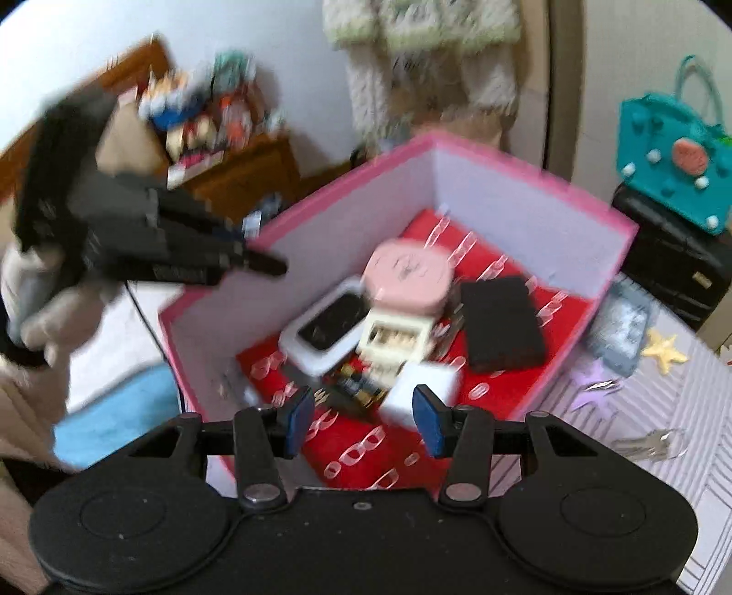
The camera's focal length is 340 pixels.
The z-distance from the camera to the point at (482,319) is 25.5 cm.
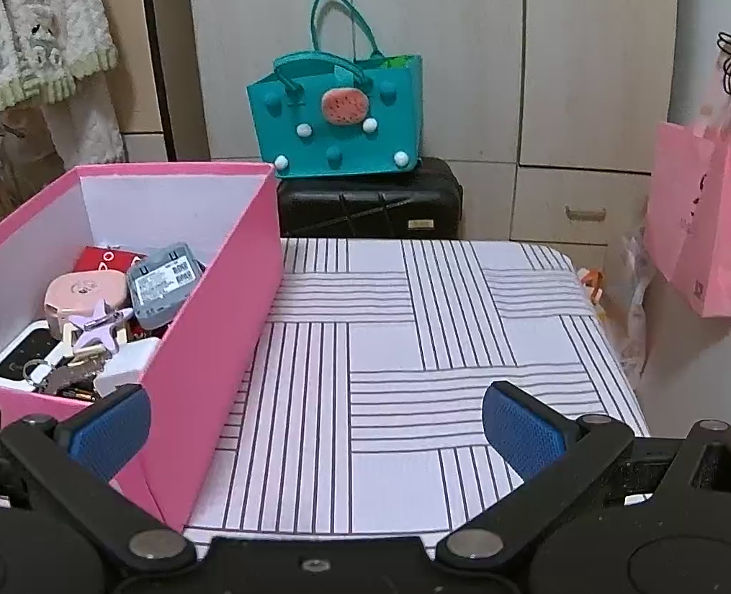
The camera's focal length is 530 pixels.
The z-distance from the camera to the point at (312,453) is 33.0 cm.
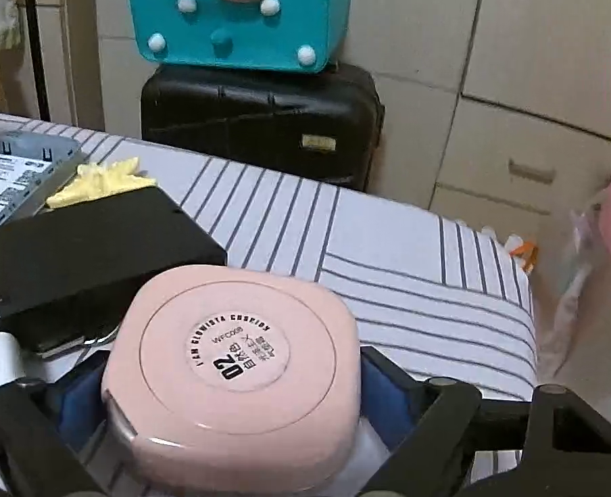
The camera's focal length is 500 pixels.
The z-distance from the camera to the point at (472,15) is 74.7 cm.
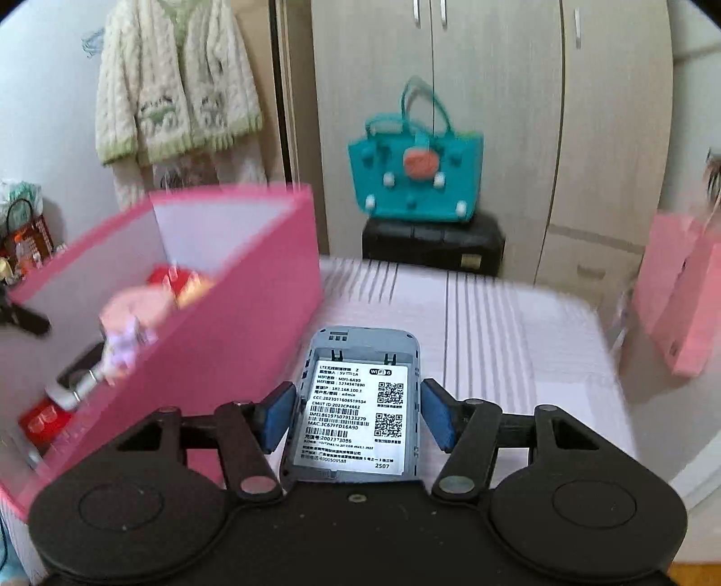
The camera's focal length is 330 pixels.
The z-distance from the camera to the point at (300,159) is 115.9 cm.
